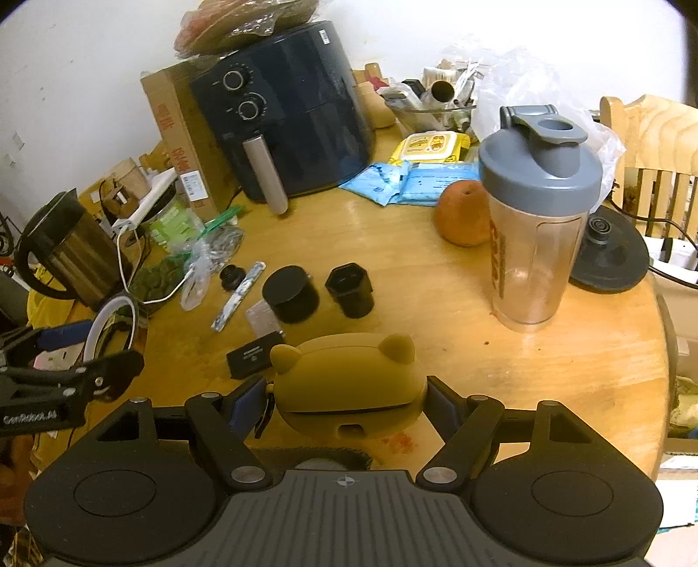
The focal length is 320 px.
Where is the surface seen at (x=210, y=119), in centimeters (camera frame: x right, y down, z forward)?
(-23.0, -31.1, 45.8)

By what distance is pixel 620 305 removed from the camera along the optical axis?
25.9cm

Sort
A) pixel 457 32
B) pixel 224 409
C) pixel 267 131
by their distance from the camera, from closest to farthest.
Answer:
1. pixel 224 409
2. pixel 267 131
3. pixel 457 32

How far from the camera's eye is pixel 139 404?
0.256 feet

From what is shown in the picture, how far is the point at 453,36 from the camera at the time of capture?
1.699 ft

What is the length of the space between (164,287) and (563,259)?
551 mm

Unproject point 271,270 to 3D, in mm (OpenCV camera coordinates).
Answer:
(-107, -47, 462)

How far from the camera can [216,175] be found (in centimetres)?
56.3

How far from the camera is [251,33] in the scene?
31.2 cm

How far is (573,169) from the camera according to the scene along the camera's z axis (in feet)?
0.479

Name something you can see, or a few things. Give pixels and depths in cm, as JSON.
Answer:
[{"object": "shaker bottle", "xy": [534, 235], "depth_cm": 19.3}, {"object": "round black container", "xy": [291, 293], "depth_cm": 35.8}, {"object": "mustard bear-eared case", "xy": [344, 379], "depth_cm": 11.2}, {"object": "hexagonal black cup", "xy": [351, 288], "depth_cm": 34.6}, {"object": "round wooden table", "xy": [545, 370], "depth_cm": 25.6}]

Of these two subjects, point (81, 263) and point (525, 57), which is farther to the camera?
point (81, 263)

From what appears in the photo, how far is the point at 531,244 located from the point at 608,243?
19.1 centimetres

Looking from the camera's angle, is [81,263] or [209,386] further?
[81,263]

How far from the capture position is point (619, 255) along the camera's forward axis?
273mm

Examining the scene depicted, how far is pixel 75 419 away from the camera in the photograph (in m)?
0.120

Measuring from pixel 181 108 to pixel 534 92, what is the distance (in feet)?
1.769

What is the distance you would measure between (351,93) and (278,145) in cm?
15.7
